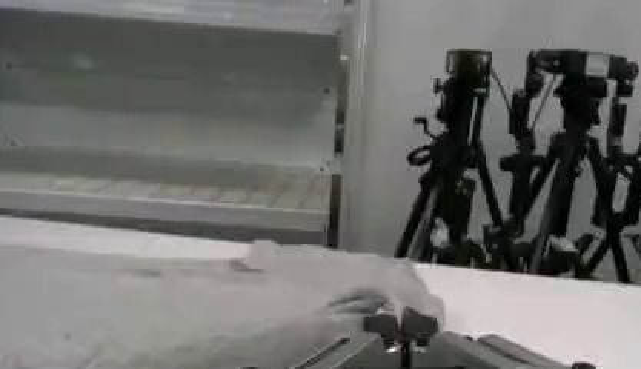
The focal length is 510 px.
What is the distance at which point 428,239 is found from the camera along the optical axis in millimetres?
1073

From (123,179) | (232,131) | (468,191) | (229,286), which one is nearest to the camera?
(229,286)

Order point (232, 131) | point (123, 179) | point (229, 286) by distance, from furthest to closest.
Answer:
point (232, 131) > point (123, 179) > point (229, 286)

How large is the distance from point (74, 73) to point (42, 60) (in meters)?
0.082

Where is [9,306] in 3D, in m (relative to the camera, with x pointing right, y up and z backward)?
(-0.245, -0.098, -0.432)

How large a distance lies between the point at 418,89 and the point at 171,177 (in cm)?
73.3

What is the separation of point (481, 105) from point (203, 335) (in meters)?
0.718

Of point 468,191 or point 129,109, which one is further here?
point 129,109

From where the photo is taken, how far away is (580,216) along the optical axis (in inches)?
49.19

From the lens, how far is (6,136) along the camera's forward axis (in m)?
1.431

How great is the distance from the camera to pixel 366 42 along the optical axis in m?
1.473

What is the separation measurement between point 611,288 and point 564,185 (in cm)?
60.1

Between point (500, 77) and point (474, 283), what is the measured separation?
3.629 feet

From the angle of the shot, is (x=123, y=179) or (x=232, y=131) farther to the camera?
(x=232, y=131)

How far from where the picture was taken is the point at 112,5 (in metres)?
0.967

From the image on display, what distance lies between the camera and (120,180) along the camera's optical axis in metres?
1.174

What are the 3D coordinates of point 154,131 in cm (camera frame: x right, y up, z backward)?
(-42.1, 13.3, -138.5)

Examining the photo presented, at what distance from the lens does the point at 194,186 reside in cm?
116.6

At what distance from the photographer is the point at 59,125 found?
1410 mm

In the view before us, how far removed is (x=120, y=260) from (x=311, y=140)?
2.779 feet

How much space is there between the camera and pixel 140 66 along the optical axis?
135.8 centimetres

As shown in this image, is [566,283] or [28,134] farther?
[28,134]

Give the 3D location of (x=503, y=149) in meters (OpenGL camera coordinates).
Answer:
(0.549, 0.105, -1.482)
